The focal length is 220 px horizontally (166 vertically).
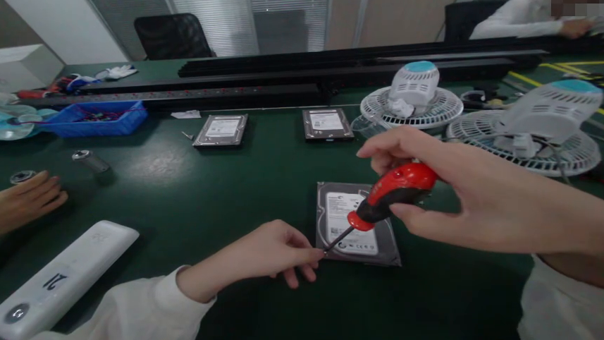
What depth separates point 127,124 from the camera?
1.632 feet

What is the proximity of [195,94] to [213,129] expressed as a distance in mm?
196

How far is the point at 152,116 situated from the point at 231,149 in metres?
0.33

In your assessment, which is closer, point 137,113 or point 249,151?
point 249,151

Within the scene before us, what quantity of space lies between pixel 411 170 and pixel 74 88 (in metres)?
1.04

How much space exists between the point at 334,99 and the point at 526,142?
0.44 meters

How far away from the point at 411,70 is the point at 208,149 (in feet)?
1.57

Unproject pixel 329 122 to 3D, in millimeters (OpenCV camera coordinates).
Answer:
(63, -149, 508)

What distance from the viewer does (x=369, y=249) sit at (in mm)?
306

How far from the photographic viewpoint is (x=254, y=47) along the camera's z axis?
235.0 centimetres

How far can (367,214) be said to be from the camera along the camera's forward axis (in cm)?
21.7

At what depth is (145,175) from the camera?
40.9cm

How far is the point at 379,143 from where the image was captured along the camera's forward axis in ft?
0.53

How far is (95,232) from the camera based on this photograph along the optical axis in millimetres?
297

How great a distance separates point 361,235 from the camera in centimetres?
32.1

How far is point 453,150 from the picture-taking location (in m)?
0.14

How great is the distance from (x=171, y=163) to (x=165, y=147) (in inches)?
2.90

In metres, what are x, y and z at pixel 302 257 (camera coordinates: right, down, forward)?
(-0.002, 0.130, 0.276)

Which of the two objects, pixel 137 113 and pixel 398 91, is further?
pixel 137 113

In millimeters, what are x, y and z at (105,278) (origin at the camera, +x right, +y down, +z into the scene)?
(-248, 181, 286)
